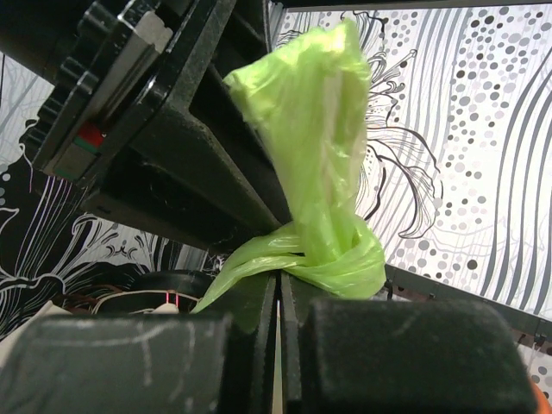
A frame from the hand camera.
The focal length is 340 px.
Report the depth value at the spot at <438, 210>. Round it.
=> 23 inches
Report the depth value at the spot at <350, 228>. Round it.
=> 4 inches
Report the depth value at the spot at <1, 145>. Round it.
=> 19 inches
Report the depth value at the spot at <535, 305>. Round it.
=> 20 inches
Report the depth value at the spot at <413, 193>. Round it.
=> 24 inches
the camera and the spot at <163, 363> more than 2 inches apart?
=> No
